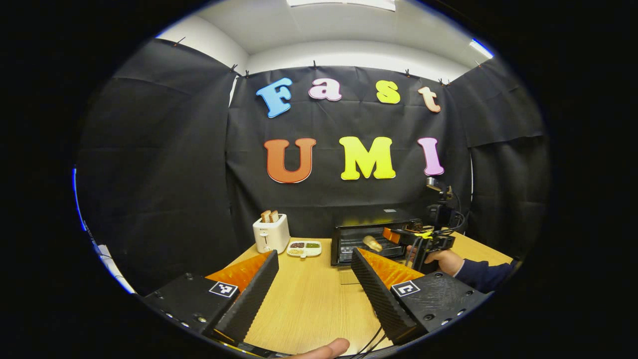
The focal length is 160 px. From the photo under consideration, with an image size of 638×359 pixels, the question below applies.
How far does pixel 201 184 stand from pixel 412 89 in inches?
62.26

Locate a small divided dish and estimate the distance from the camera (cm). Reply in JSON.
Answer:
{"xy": [304, 247], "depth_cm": 63.8}

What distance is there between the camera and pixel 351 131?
2.946 ft

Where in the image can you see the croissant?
[372, 243]

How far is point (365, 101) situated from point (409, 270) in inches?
42.73

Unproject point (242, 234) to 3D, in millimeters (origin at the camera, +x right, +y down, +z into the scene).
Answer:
(-478, 382, 911)

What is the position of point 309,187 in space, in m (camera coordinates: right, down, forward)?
(-0.037, 0.031, 0.895)

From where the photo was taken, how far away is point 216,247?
720 millimetres

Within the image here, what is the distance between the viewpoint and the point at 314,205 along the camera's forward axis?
895mm

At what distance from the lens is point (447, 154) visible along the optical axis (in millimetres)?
822

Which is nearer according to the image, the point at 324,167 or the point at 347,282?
the point at 347,282

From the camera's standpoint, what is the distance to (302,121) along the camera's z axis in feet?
2.978

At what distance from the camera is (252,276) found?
0.087 m

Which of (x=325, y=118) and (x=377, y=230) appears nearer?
(x=377, y=230)

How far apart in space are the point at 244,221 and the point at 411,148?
1.181 metres

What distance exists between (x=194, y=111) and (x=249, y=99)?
1.403 feet

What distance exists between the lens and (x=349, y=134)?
898 mm

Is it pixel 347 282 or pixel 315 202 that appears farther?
pixel 315 202

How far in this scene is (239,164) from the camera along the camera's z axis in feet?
2.901

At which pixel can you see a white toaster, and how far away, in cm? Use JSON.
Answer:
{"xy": [271, 233], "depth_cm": 57.9}
